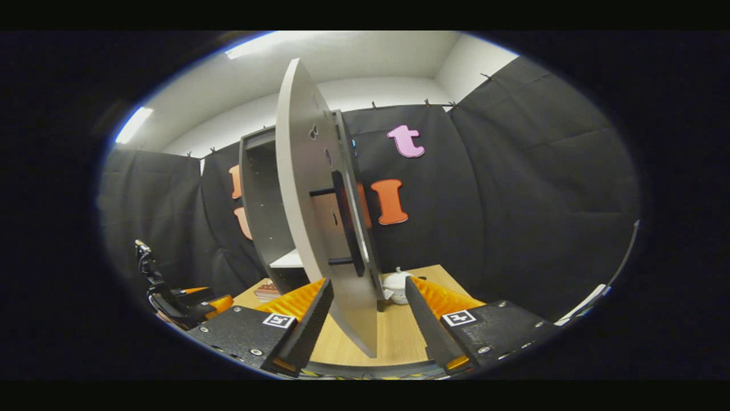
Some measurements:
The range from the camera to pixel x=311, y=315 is 9.2 centimetres.
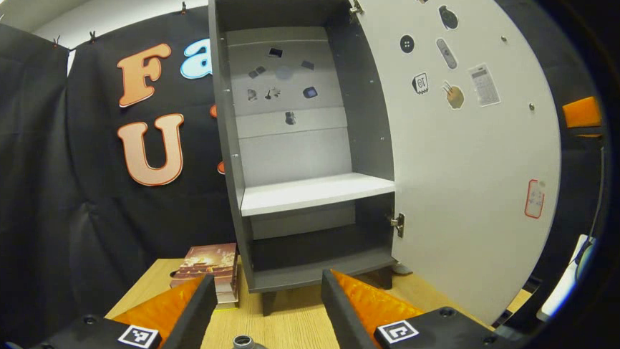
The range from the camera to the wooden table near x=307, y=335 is 40.1 centimetres.
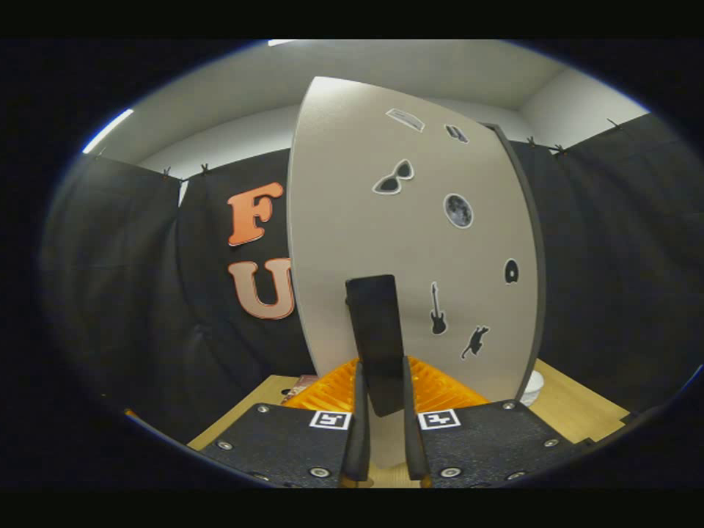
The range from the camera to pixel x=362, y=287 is 12.1 centimetres.
